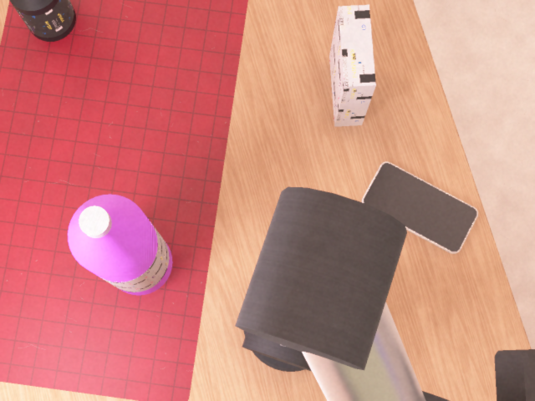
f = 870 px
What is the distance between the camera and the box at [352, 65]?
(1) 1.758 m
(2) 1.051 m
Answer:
(2) 1.051 m
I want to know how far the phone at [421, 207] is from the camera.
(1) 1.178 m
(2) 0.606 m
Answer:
(1) 1.178 m
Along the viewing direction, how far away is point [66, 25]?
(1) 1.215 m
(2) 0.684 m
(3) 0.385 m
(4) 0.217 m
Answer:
(1) 1.215 m
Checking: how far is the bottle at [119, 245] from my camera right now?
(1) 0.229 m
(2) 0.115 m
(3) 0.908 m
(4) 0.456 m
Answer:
(3) 0.908 m
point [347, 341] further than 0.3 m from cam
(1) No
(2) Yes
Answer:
(2) Yes
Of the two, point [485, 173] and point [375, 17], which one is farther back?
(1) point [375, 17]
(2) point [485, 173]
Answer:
(2) point [485, 173]
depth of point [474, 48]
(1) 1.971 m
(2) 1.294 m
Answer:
(1) 1.971 m
